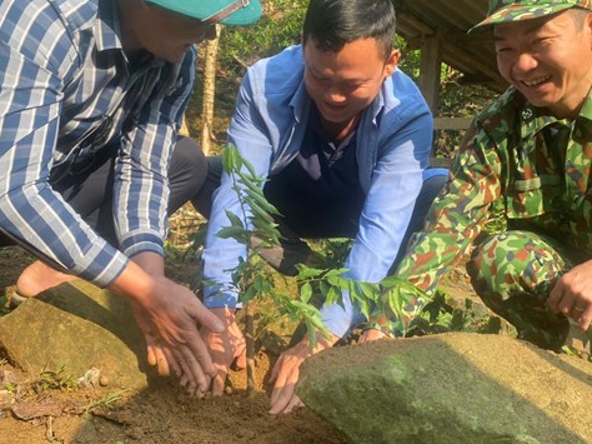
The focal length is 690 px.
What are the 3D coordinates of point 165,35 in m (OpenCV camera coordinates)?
(-0.40, -0.57, 2.15)

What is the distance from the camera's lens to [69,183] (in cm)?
275

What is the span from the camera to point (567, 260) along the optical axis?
8.38ft

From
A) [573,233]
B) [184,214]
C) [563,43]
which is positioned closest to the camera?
[563,43]

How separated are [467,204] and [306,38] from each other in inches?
31.6

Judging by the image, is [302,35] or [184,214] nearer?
[302,35]

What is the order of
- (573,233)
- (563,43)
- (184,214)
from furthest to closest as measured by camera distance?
(184,214)
(573,233)
(563,43)

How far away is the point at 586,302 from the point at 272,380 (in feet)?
3.41

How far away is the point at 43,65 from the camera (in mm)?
2056

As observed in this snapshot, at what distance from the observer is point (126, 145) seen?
2681 mm

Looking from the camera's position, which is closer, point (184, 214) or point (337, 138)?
point (337, 138)

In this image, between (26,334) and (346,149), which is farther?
(346,149)

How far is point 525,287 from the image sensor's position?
7.91 feet

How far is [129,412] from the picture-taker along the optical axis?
207 centimetres

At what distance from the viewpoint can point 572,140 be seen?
2377 mm

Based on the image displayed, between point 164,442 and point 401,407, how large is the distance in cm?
75

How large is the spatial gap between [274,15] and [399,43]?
3293mm

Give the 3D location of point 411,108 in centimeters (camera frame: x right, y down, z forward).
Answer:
(43, -43, 257)

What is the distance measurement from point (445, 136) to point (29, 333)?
9.11m

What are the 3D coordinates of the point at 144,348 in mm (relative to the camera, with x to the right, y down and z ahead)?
(-529, 441, 2417)

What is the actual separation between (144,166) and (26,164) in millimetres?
658

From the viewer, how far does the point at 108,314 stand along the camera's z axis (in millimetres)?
2486

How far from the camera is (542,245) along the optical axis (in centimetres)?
249
